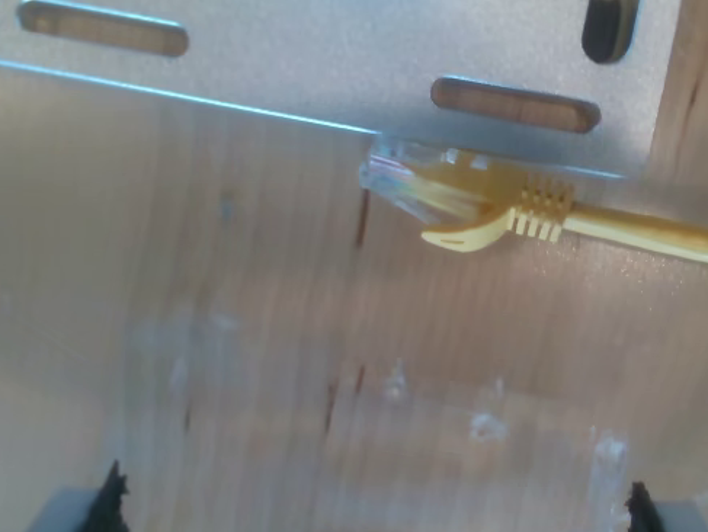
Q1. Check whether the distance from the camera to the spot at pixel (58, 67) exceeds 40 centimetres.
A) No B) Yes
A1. A)

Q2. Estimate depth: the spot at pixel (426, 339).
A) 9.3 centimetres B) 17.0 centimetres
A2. B)

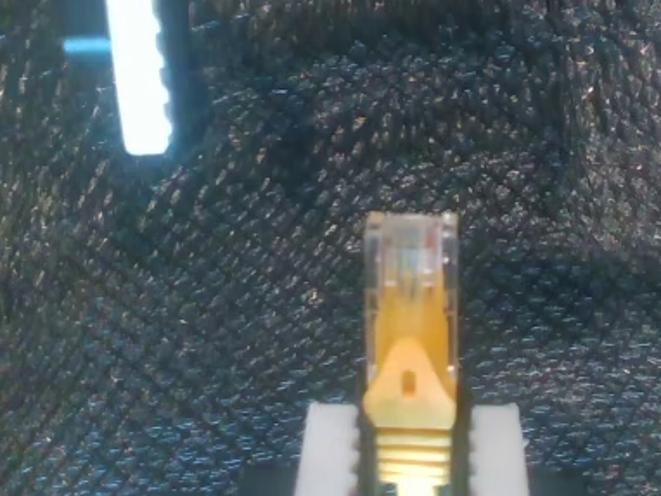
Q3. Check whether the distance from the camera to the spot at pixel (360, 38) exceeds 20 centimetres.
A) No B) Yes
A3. B)

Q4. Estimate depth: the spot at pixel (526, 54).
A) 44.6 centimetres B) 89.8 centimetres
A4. A)

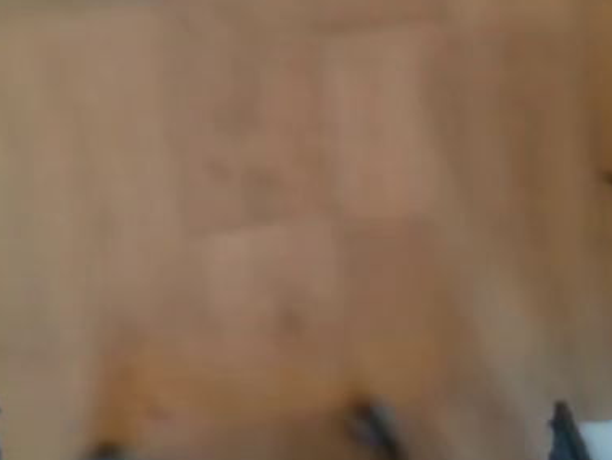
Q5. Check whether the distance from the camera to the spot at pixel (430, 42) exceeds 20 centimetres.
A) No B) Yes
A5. B)

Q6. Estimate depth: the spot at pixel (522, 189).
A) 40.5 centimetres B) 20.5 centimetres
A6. A)

